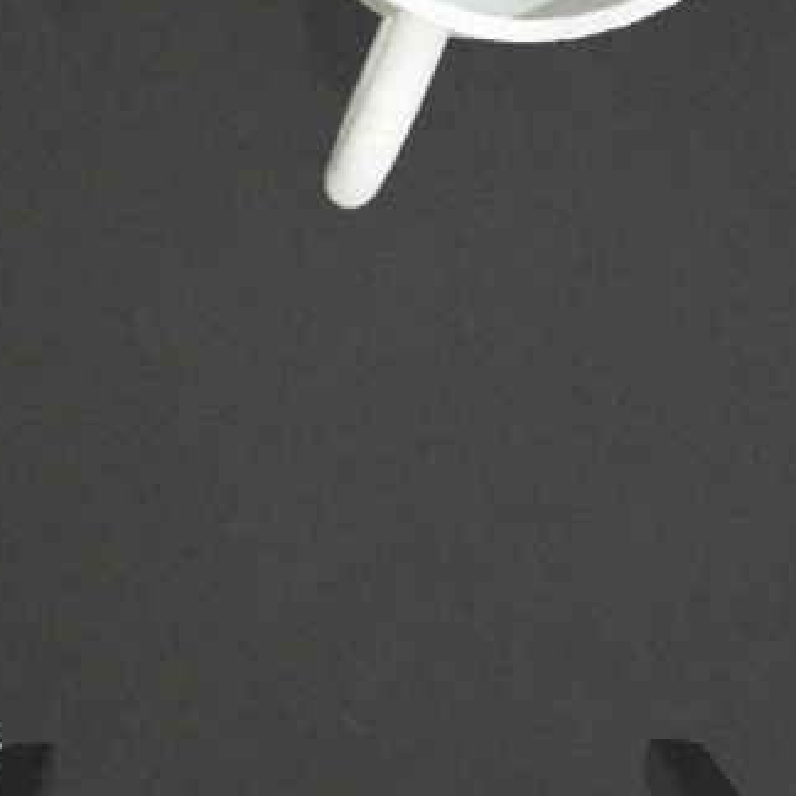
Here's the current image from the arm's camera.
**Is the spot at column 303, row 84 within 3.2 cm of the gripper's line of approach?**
No

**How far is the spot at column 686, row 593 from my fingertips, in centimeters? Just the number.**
20.1

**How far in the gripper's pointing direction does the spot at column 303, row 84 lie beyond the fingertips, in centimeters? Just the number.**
15.2

